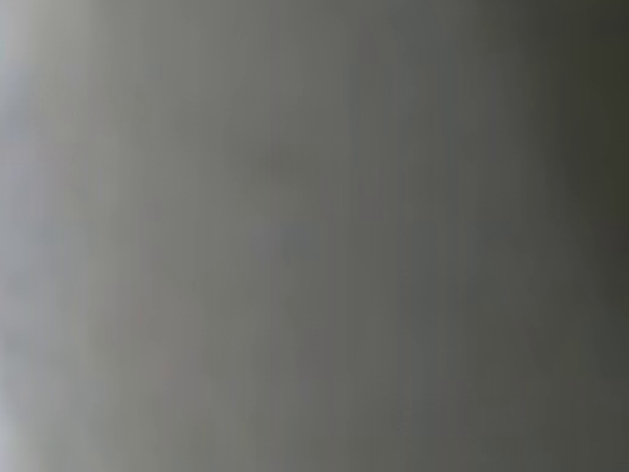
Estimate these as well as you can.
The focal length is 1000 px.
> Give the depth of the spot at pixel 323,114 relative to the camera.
3.9 cm
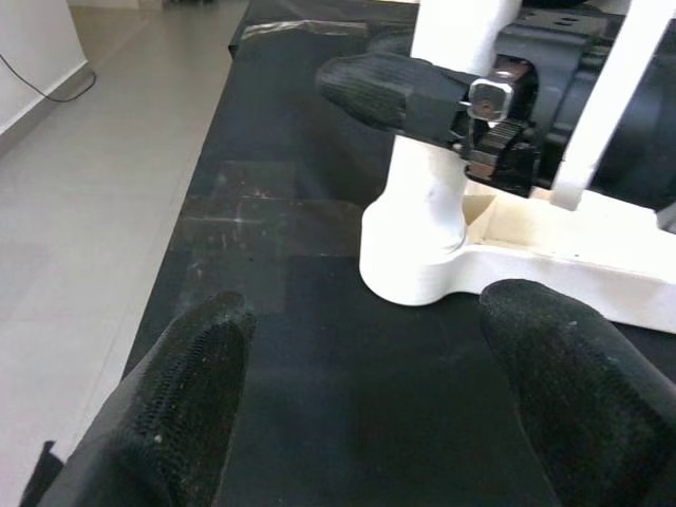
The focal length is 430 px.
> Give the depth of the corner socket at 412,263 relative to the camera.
24.1 cm
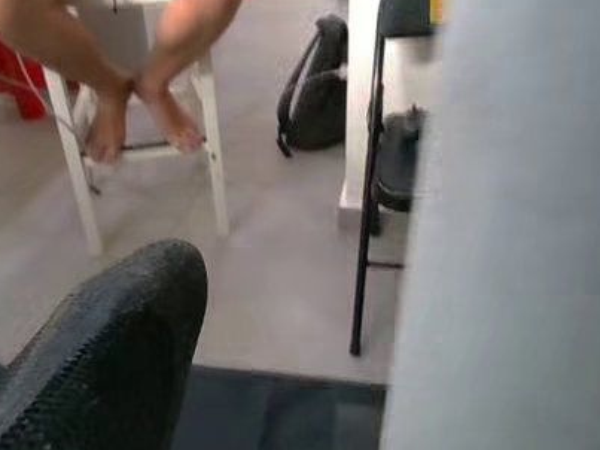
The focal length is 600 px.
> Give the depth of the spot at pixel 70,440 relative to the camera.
6.8 cm
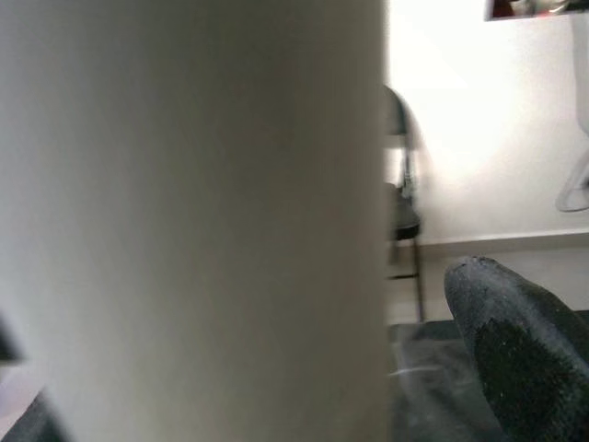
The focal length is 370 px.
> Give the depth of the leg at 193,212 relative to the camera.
5.1 cm
